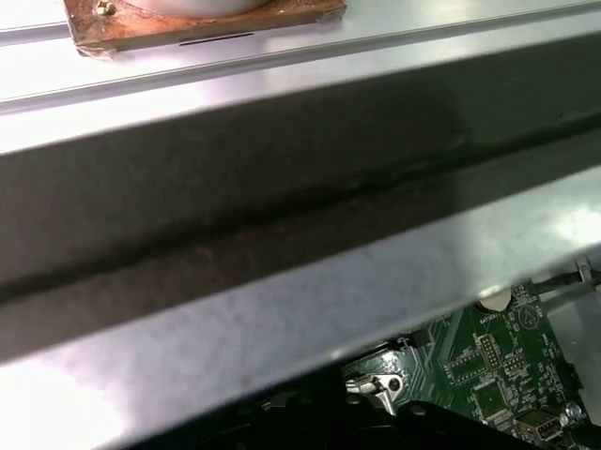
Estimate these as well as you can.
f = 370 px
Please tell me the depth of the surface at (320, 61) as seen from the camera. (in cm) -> Depth: 22.8 cm.
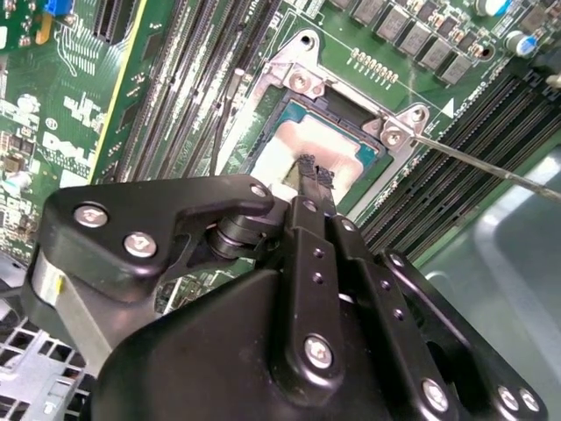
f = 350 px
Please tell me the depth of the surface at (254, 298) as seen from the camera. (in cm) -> Depth: 7.6 cm.
